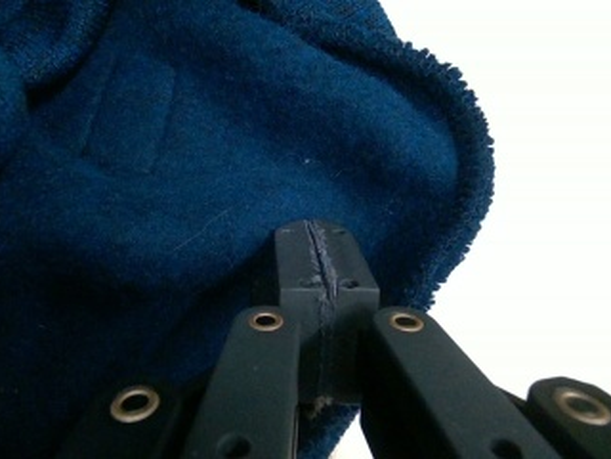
How far from the camera would you say pixel <289, 274> is?
Answer:
3.1 in.
Does the gap between the lens and pixel <581, 218> exceed 8.2 in?
Answer:
Nope.
Give the depth of pixel <12, 333> relative to the camera.
Answer:
3.3 in.
Please tell me the depth of pixel <325, 65> as seen from the camera.
Answer:
4.0 in.
how far away is pixel <344, 176> from the camera in this shot
Answer:
4.0 in.
Which is closer to where the photo was taken from, pixel <251, 322> or pixel <384, 163>?
Answer:
Pixel <251, 322>.
How far is pixel <581, 218> away from pixel <289, 274>?
Answer:
4.7 in.
